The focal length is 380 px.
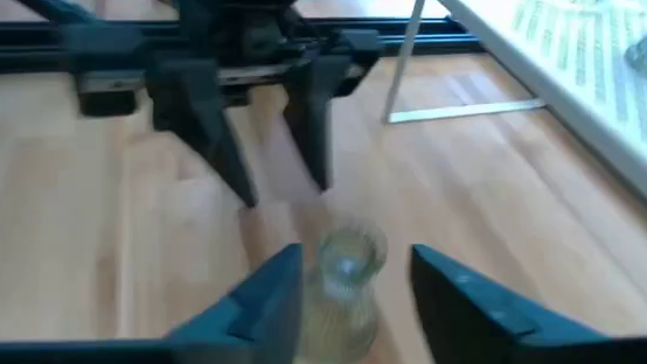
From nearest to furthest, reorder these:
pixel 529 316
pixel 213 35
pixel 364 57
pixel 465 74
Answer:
pixel 529 316
pixel 213 35
pixel 364 57
pixel 465 74

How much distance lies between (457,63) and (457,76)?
0.036 metres

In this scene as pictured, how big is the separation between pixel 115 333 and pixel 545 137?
46.7cm

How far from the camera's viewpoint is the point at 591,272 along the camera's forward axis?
1.041 feet

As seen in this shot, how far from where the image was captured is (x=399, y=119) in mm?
422

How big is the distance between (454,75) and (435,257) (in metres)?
0.468

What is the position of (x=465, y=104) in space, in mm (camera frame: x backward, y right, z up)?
(-463, 174, 95)

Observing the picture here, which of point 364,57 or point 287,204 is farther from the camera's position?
point 287,204

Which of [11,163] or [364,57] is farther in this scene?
[11,163]

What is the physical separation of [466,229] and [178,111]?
10.02 inches

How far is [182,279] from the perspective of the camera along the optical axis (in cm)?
26.6

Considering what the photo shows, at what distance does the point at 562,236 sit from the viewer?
0.341 metres

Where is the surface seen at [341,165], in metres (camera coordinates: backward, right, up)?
(-0.365, 0.017, 0.016)

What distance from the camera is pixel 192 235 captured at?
11.46 inches

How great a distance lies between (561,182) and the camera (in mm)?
390

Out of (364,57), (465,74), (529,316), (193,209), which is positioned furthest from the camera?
(465,74)

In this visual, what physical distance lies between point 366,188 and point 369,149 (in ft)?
0.174

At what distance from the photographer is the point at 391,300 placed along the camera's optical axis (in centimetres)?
27.6

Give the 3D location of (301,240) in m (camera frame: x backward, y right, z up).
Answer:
(-0.301, -0.017, -0.047)

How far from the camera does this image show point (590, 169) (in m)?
0.411

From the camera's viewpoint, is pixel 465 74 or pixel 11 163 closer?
pixel 11 163

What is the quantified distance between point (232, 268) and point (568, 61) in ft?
0.853

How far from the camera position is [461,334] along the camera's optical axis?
7.4 centimetres
